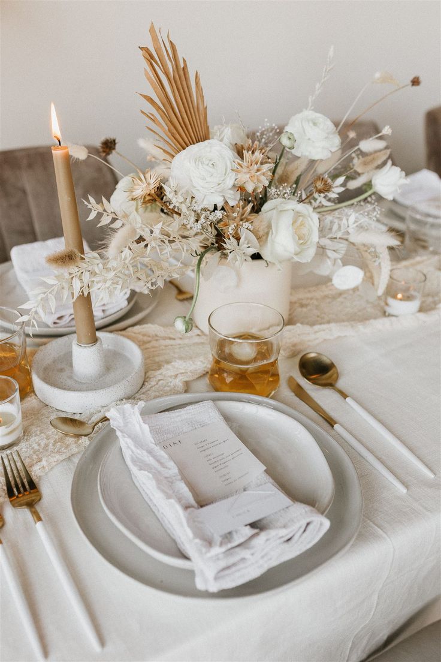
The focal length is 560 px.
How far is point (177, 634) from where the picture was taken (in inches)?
19.9

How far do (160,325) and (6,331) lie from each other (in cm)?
28

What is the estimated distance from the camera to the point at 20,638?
50cm

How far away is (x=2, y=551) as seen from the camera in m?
0.57

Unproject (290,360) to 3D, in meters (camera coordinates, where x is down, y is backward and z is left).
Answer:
(0.05, -0.94, -0.12)

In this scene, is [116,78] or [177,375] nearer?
[177,375]

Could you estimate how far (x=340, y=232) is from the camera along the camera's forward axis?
0.90 metres

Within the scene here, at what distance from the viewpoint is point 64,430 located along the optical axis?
74 cm

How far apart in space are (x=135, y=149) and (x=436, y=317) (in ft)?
3.79

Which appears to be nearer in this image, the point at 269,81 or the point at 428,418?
the point at 428,418

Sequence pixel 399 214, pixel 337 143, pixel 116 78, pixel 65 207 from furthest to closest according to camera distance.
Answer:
pixel 116 78 > pixel 399 214 > pixel 337 143 > pixel 65 207

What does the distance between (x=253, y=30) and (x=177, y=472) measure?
5.38 ft

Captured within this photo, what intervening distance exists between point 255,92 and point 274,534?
5.62 ft

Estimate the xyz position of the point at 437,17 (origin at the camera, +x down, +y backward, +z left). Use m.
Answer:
(-1.22, -2.17, -0.84)

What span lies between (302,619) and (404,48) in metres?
2.21

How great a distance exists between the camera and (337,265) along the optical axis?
97 centimetres

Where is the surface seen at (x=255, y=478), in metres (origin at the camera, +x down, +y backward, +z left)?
(0.17, -0.63, -0.04)

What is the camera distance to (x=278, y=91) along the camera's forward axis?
76.9 inches

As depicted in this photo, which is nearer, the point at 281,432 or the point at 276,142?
the point at 281,432

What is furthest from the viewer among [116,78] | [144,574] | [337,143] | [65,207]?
[116,78]

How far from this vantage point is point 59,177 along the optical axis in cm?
68

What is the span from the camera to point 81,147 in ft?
2.84

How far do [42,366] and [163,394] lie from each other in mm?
191
